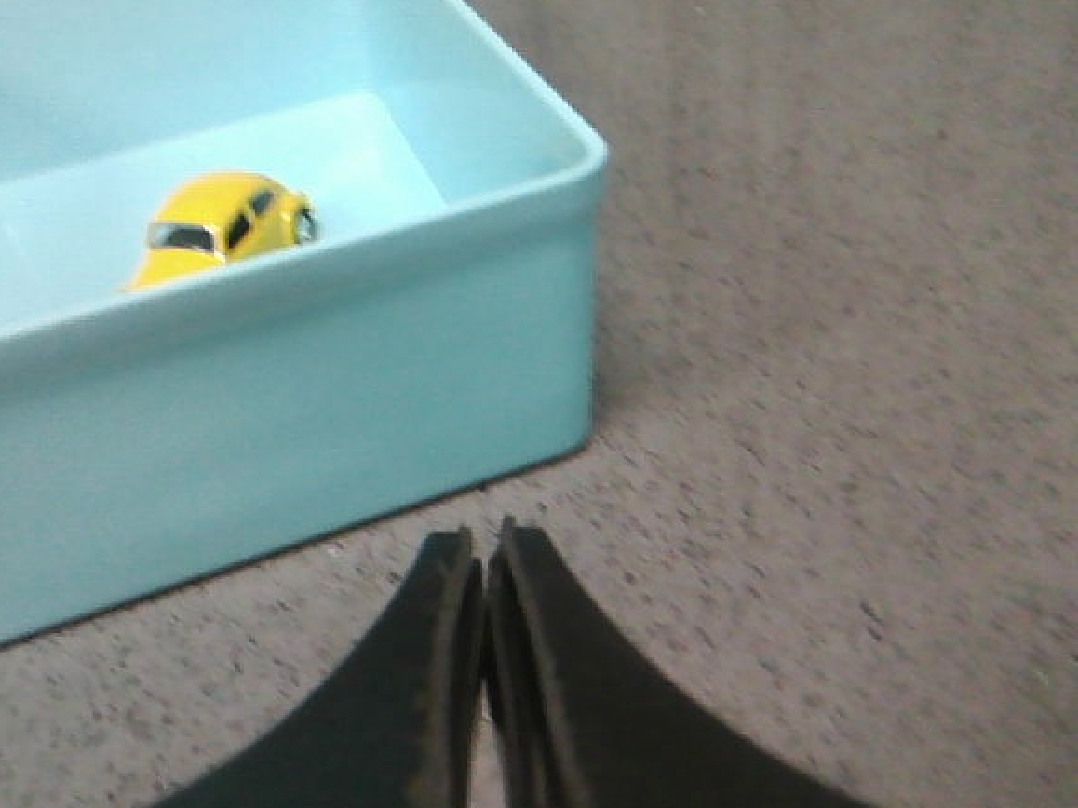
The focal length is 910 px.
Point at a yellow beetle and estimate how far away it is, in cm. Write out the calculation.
Location: (228, 215)
Edge pixels: (148, 239), (302, 195)
Size in the image = √((302 − 148)² + (239 − 195)²) = 160 px
Physical size ≈ 6.6 cm
Depth = focal length × physical size / size in the image = 910 × 6.6 / 160 = 37.5 cm
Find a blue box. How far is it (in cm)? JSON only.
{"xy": [99, 445], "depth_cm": 22.8}
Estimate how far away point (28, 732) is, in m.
0.24
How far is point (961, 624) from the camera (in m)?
0.23
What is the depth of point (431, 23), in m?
0.36
